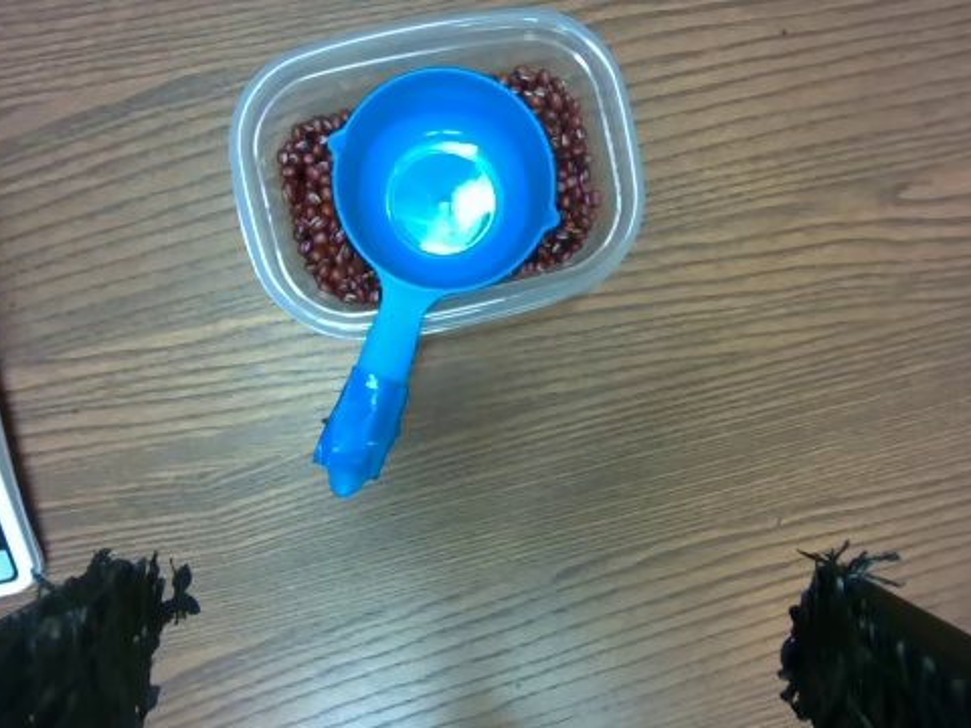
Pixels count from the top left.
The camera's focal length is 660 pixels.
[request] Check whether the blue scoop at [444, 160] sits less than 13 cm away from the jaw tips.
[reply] nope
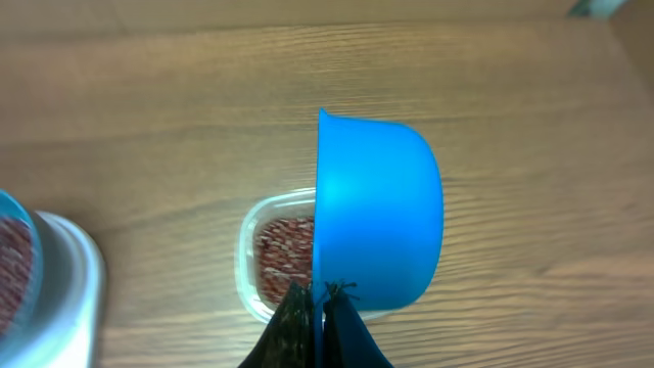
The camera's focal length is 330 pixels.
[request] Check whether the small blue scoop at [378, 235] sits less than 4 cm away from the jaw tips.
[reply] yep
